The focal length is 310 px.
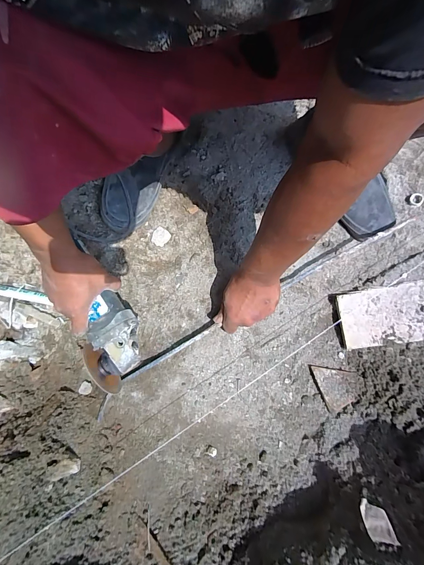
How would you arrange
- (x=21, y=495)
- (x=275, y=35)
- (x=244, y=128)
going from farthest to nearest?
(x=244, y=128) → (x=21, y=495) → (x=275, y=35)

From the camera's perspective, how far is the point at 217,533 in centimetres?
47.3

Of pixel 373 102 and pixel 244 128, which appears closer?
pixel 373 102

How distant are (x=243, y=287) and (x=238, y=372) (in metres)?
0.16

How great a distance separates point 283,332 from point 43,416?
471 millimetres

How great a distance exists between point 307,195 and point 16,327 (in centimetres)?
66.2

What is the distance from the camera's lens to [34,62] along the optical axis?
19.6 centimetres

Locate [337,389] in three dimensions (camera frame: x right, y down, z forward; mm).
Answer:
(210, 179, 514)

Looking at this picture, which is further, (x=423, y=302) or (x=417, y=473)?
(x=423, y=302)

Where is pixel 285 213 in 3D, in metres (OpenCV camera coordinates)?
(0.082, -0.077, 0.341)

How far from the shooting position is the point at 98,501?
0.49m

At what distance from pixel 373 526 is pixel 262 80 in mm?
547

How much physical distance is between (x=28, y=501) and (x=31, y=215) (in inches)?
19.70

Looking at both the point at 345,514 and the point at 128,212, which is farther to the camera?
the point at 128,212

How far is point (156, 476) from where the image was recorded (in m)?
0.51

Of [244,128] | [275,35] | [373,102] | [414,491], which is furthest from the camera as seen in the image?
[244,128]

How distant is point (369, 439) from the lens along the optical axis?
466 millimetres

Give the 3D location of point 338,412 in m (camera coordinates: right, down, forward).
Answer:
(0.209, 0.215, 0.506)

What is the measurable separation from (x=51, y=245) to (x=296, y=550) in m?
0.52

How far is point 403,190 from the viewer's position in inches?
24.49

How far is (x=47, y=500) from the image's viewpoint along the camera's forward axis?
1.583ft

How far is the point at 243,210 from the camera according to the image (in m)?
0.60

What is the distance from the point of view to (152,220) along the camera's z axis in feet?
2.05
